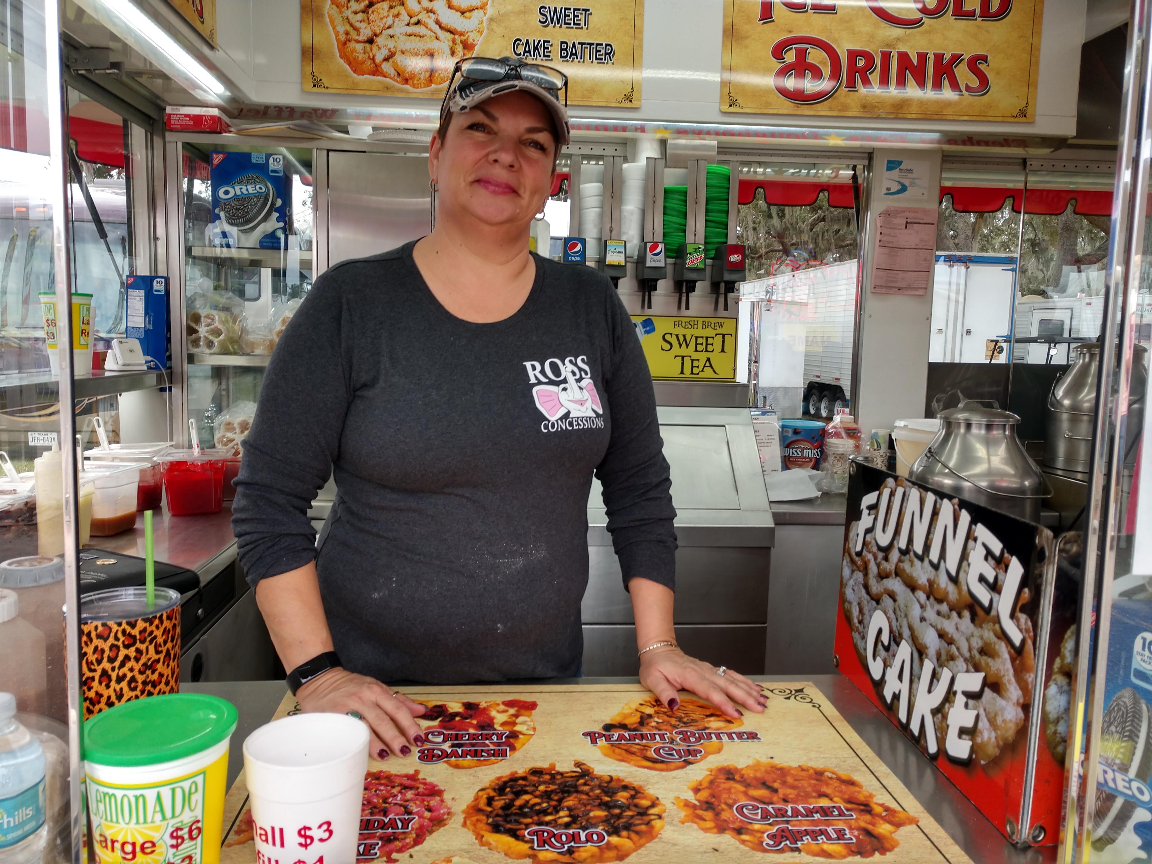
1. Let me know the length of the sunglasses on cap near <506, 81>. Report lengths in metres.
0.145
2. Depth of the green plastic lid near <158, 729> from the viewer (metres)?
0.784
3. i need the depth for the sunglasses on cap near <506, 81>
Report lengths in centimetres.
131.0
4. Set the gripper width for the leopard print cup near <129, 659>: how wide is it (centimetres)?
10.0
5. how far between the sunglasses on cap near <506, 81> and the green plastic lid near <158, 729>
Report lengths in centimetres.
85.1
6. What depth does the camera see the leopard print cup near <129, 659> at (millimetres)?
958
